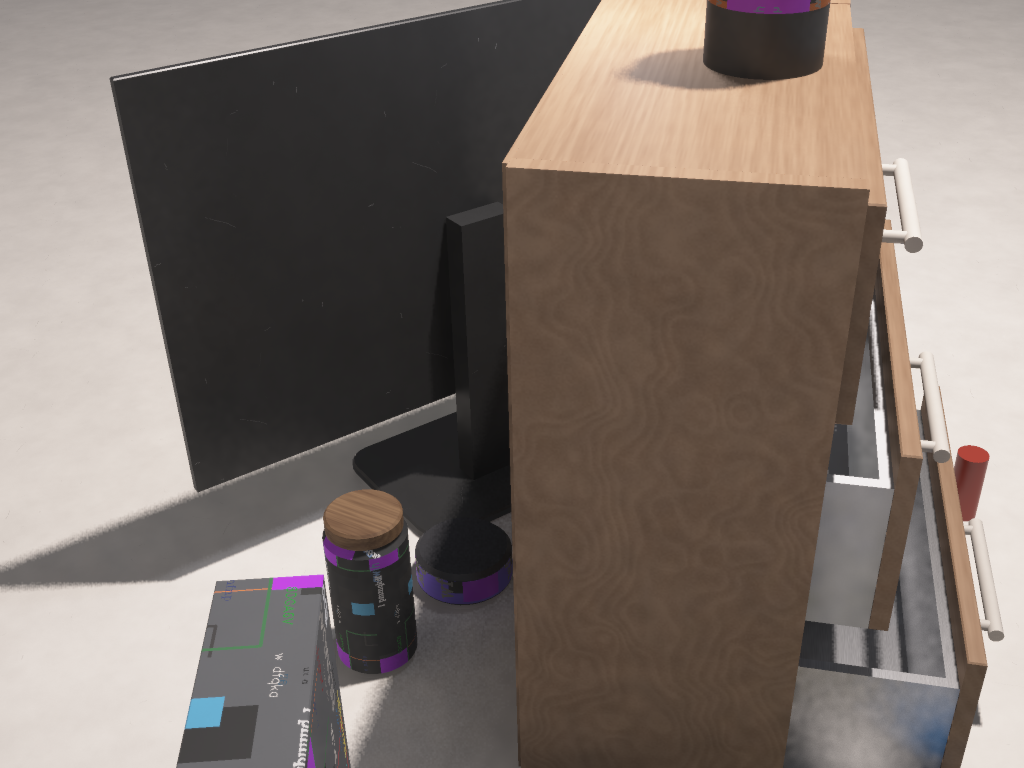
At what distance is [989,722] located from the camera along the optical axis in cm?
88.1

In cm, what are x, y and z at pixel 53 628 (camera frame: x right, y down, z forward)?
(-39.0, 20.8, 98.9)

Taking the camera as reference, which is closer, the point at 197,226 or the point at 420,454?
the point at 197,226

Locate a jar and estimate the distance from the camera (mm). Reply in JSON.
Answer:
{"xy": [370, 581], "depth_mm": 877}

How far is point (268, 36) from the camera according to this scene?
255.8 cm

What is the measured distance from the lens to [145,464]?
3.904ft

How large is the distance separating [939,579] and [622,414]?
32.1 centimetres

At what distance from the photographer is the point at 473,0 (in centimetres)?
279.2

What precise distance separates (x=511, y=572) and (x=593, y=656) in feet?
0.844

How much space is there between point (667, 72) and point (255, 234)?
1.175 feet

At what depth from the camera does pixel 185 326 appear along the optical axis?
2.994ft

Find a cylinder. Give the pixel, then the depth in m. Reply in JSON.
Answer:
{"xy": [970, 478], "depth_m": 1.058}

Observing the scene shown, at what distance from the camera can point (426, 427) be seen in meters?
1.219

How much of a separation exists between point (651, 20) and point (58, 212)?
1.200 m

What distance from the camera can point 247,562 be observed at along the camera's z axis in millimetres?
1056

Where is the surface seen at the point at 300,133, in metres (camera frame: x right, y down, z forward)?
(-0.164, -0.194, 0.899)

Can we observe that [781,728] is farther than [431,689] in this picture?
No

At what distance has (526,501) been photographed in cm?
71.5

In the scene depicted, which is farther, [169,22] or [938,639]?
[169,22]
